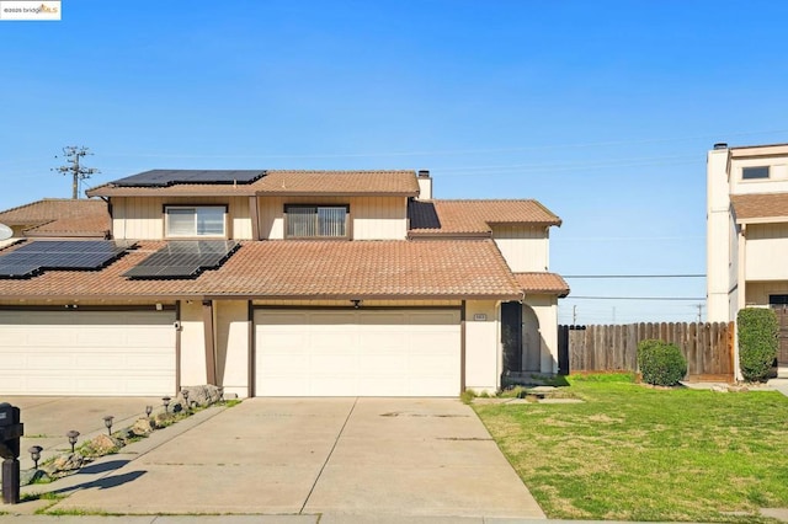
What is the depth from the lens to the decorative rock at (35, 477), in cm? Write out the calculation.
Edge pixels: (20, 480), (47, 473)
Actual span across the view ~ 35.0 cm
Apparent span = sqrt((47 - 20)**2 + (480 - 473)**2) = 28 px
Focal length ~ 640 px
Distance from the camera = focal length * actual span / apparent span = 640 * 35.0 / 28 = 800.0 cm
